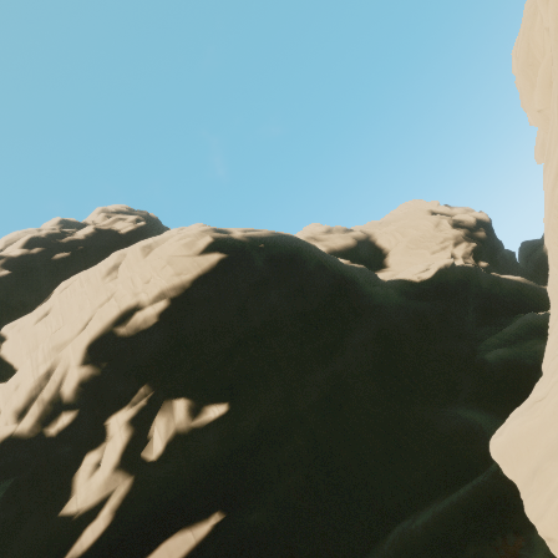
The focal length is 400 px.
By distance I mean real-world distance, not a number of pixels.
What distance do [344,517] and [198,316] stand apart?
684 inches

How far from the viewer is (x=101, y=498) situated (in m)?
25.6

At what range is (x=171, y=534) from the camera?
2459 centimetres

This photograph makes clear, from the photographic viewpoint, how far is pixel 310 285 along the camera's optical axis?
1660 inches

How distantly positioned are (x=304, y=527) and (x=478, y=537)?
12.7 meters

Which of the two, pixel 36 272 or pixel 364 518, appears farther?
pixel 36 272

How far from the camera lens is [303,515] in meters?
27.0

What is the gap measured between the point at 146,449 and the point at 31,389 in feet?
33.0

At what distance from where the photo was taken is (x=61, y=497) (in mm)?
26271

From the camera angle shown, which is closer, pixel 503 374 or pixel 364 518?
pixel 364 518

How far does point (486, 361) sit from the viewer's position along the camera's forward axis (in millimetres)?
38784

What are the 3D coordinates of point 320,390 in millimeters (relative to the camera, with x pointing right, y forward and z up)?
(3578, 34791, -9291)

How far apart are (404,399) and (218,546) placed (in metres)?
18.7

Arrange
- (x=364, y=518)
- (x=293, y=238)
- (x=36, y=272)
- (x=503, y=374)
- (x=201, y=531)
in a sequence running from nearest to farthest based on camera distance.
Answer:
(x=201, y=531), (x=364, y=518), (x=503, y=374), (x=293, y=238), (x=36, y=272)

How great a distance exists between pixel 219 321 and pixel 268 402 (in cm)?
783

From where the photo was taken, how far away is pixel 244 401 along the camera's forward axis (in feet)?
94.6

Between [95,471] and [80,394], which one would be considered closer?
[95,471]

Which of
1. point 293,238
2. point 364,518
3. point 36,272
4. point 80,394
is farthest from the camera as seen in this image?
point 36,272

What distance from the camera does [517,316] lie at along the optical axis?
49.3 metres

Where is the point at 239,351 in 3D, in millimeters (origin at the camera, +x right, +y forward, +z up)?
(-3077, 32284, -5602)

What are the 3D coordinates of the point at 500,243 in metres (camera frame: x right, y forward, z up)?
(41.77, 73.88, 6.95)

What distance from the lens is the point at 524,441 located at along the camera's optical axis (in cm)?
1426

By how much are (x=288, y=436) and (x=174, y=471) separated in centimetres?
776
